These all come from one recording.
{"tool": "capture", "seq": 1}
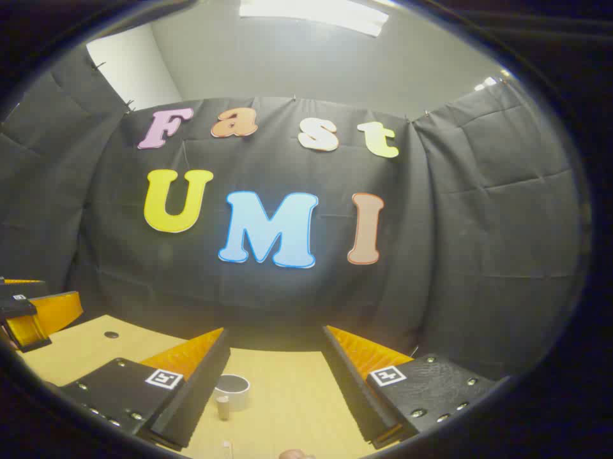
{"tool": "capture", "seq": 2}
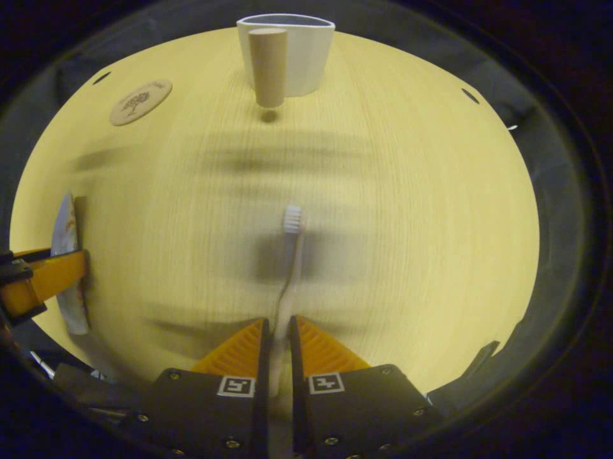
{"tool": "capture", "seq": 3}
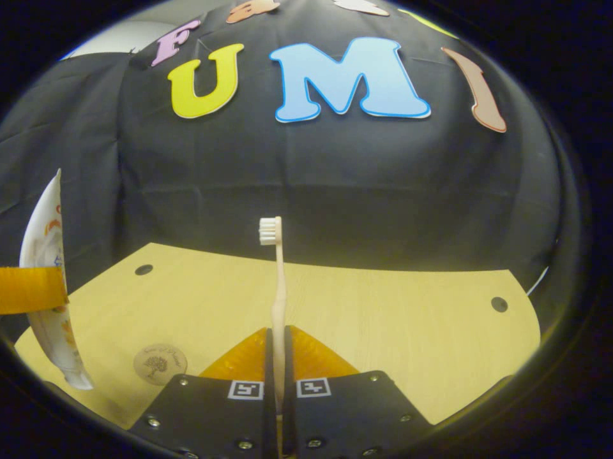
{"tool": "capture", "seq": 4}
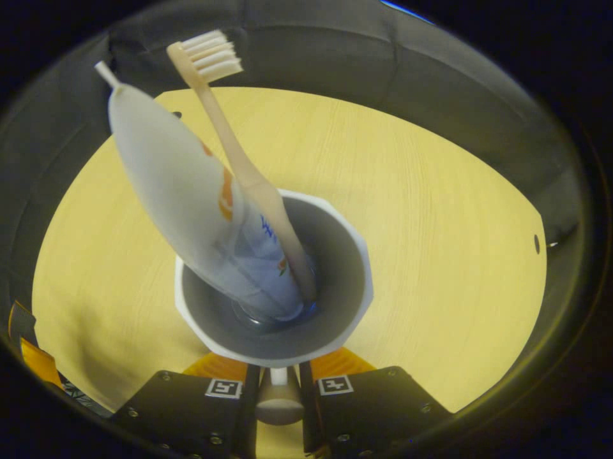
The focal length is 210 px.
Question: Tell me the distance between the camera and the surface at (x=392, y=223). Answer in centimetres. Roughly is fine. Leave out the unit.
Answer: 22

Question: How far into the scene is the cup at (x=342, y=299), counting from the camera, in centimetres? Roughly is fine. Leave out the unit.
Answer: 9

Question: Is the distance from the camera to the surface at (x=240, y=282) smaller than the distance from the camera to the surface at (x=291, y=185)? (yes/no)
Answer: yes

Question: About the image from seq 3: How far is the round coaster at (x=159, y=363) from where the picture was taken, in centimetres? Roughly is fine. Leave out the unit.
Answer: 18

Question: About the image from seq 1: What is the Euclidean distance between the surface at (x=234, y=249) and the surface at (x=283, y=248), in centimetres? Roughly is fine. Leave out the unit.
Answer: 18

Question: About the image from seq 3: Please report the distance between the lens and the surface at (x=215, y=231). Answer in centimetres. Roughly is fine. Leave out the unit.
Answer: 61

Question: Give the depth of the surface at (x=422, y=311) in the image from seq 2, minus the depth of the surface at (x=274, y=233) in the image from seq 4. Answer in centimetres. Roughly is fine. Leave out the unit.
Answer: 8

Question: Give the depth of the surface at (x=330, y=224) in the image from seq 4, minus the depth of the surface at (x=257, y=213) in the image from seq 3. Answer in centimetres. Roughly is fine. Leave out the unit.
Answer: -45

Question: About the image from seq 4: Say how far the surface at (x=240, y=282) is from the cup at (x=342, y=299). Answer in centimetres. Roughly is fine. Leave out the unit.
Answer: 5

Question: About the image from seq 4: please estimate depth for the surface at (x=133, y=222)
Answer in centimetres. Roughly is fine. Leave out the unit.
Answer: 19

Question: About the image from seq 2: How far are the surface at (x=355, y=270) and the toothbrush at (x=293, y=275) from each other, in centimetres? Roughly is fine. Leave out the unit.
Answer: 5

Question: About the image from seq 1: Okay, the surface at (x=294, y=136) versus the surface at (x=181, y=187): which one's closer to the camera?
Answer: surface at (x=181, y=187)

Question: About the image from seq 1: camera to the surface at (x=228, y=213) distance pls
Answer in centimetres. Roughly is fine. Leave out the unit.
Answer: 76

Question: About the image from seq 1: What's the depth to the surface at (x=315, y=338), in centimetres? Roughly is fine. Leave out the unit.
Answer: 69

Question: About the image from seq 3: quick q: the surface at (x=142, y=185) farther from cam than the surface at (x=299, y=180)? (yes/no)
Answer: yes

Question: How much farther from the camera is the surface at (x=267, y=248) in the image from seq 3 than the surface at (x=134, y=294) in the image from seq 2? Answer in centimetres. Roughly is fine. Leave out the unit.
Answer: 45

